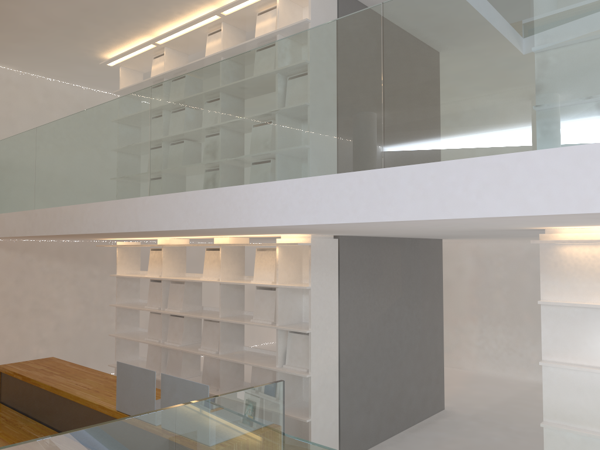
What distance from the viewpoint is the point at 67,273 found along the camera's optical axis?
672cm

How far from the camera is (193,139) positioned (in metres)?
3.18

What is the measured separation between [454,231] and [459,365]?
4832 mm

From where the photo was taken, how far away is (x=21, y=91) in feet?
20.9

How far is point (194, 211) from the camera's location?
2975mm

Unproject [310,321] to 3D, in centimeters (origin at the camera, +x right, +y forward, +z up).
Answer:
(8, 394, -73)

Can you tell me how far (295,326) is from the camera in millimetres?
4110

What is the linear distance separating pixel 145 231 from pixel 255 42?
2051 mm

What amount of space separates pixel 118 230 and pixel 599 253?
114 inches

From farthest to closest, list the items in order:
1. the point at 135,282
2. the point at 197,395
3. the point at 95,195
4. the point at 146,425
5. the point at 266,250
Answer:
1. the point at 135,282
2. the point at 266,250
3. the point at 95,195
4. the point at 197,395
5. the point at 146,425

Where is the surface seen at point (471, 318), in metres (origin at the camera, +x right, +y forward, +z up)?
(2.43, 7.36, -1.32)

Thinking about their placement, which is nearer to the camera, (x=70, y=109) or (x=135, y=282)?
(x=135, y=282)

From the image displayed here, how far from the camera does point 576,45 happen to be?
180 cm

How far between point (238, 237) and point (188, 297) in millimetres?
898

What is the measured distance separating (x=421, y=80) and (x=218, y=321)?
3.49 m

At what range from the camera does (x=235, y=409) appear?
2427 millimetres

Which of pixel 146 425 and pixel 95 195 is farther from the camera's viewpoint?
pixel 95 195

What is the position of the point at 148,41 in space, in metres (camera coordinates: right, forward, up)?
(-1.53, 5.25, 1.86)

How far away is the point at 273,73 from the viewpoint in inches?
108

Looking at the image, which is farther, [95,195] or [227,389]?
[227,389]

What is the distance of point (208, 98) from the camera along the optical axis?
3099mm

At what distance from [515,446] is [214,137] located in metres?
3.71

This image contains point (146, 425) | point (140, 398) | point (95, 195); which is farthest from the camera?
point (95, 195)
